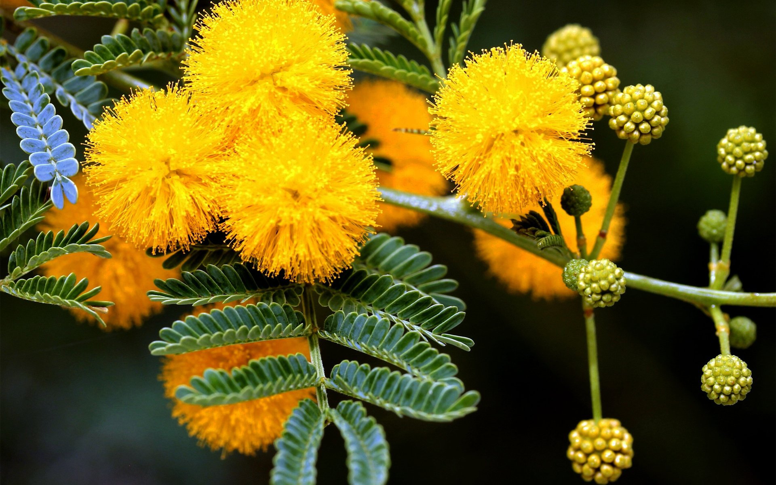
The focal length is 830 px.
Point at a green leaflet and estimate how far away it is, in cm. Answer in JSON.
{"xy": [230, 327], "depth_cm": 5.7}
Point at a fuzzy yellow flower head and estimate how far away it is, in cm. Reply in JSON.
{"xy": [508, 129], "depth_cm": 5.8}
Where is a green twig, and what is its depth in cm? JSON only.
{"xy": [613, 200], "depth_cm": 6.5}
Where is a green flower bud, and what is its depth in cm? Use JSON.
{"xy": [594, 85], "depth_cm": 6.4}
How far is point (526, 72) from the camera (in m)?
0.059
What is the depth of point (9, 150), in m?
0.086
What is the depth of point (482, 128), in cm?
5.8
